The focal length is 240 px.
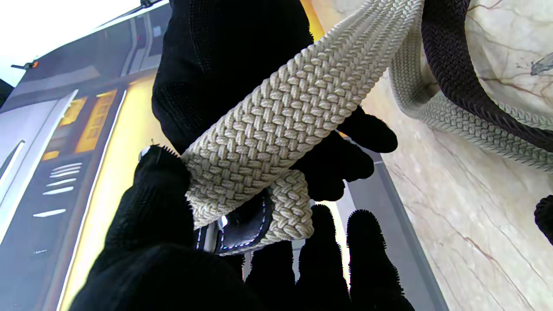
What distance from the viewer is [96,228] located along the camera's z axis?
485 millimetres

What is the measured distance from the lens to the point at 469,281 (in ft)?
0.905

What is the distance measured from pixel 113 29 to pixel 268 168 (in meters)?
1.185

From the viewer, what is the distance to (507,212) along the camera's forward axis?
0.193 metres

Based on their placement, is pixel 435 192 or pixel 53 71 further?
pixel 53 71

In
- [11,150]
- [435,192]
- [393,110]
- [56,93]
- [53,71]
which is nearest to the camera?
[435,192]

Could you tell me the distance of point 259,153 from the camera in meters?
0.091

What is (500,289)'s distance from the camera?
0.731 ft

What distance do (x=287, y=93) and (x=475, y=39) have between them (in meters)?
0.189

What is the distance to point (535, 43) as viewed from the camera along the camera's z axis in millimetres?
138

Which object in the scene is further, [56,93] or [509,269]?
[56,93]

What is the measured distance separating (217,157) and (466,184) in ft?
0.868

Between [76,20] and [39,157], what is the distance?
646 millimetres

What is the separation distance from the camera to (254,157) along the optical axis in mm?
92

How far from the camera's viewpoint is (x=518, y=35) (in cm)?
14.7

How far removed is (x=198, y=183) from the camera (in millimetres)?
94

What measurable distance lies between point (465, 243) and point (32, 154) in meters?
0.961

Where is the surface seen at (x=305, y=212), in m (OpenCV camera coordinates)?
(0.015, 0.021, 0.099)

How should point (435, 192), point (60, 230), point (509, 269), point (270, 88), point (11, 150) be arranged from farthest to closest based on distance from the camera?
point (11, 150) > point (60, 230) > point (435, 192) > point (509, 269) > point (270, 88)

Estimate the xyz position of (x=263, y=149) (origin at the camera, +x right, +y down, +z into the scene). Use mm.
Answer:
(-3, -5, 91)

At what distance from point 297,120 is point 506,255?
249 mm

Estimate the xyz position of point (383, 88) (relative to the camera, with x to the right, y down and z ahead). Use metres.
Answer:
(0.183, -0.122, 0.381)

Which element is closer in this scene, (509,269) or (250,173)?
(250,173)
